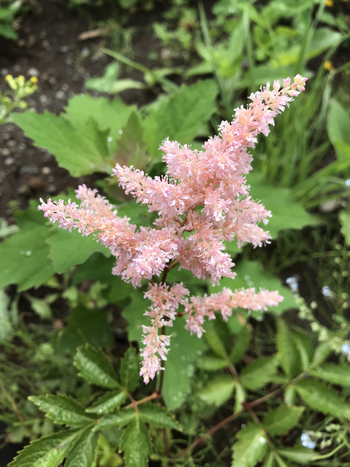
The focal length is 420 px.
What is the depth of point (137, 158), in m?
0.209
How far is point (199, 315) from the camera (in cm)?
15.3
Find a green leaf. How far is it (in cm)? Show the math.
Location: (67, 141)
Edges: (13, 113), (109, 166)
Span in pixels = sqrt((109 - 13)^2 + (166 - 113)^2) = 110 px
Physical span ≈ 5.5 cm
Depth = focal length * physical span / span in pixels = 420 * 5.5 / 110 = 21.0 cm
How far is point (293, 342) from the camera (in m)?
0.226
